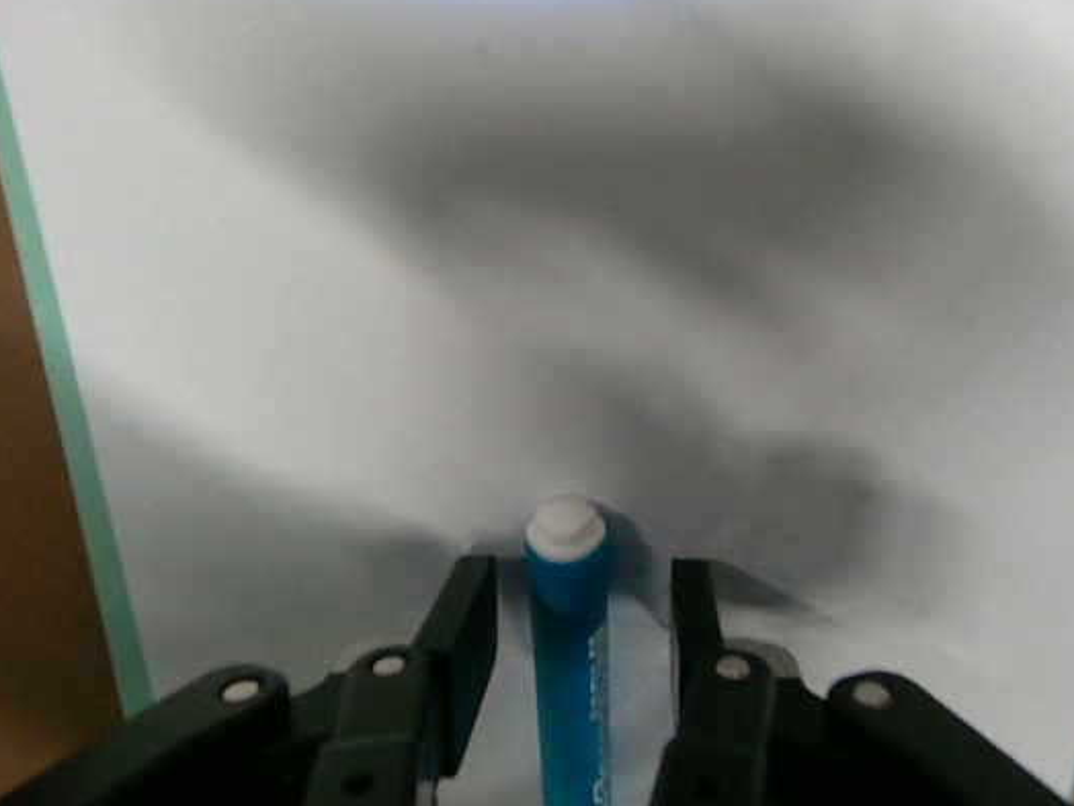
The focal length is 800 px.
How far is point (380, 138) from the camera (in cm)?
13.8
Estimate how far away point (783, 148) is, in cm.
13.3
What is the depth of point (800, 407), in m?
0.148
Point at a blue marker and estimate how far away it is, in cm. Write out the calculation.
Location: (568, 552)
Opposite edges: (535, 652), (607, 652)
Size in the image = 607 - 535 = 72 px
Physical size: about 1.4 cm
Depth = focal length * physical size / size in the image = 800 * 1.4 / 72 = 15.6 cm
